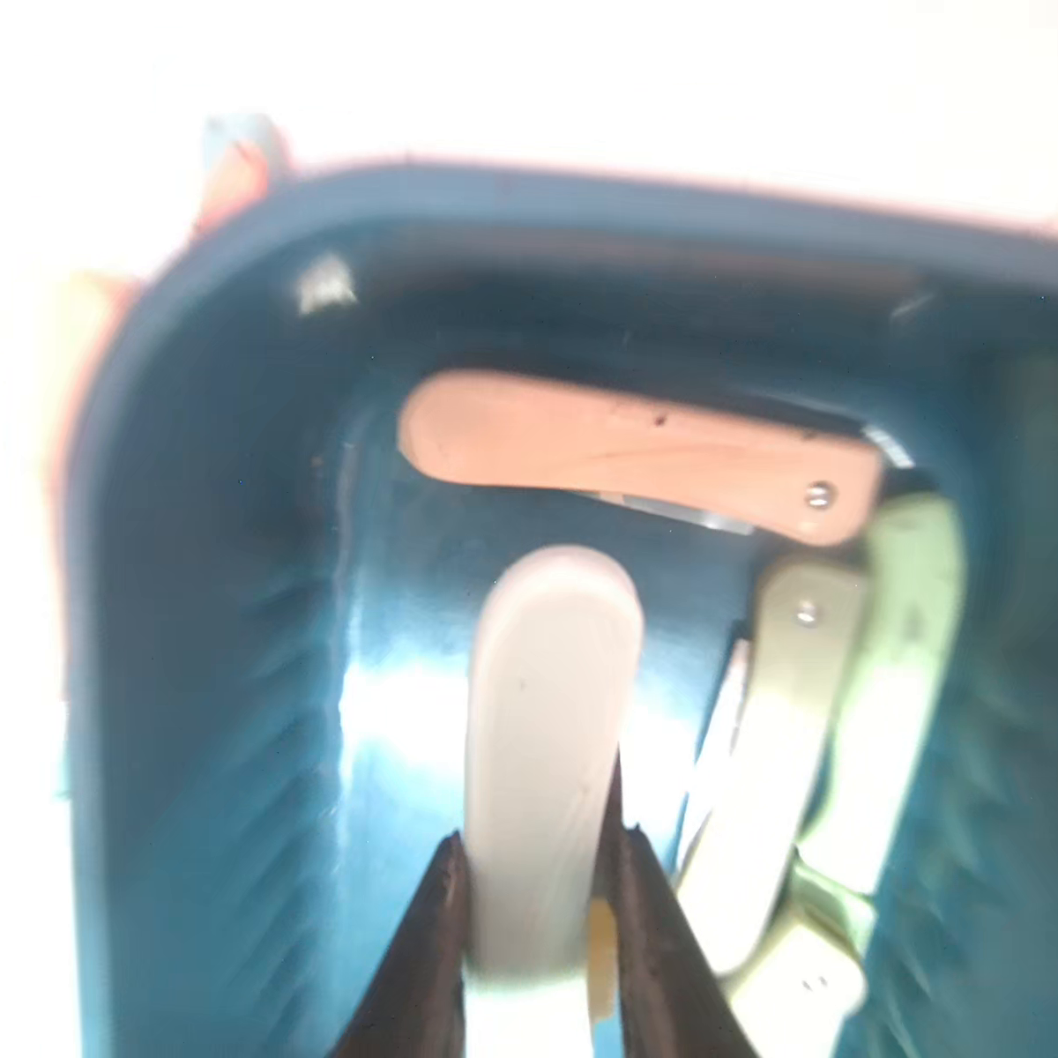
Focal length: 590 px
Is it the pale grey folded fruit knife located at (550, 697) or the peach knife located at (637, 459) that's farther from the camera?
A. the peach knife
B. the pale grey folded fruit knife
A.

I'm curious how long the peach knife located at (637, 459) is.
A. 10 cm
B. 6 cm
A.

